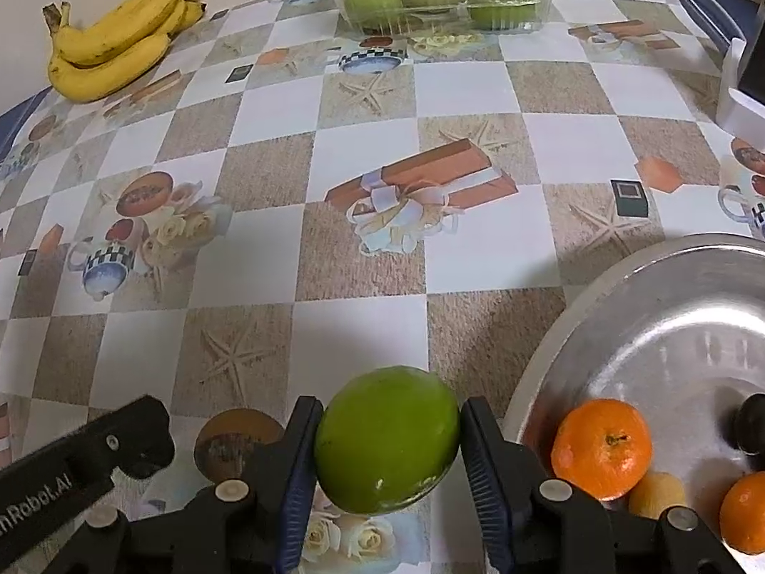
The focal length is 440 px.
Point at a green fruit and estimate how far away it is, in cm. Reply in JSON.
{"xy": [387, 435], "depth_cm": 9.7}
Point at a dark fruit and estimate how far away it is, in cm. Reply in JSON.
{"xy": [752, 423], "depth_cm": 13.9}
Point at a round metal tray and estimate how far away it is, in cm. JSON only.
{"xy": [701, 323], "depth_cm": 17.6}
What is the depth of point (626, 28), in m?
0.29
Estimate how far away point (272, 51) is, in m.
0.34
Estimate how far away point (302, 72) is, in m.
0.31
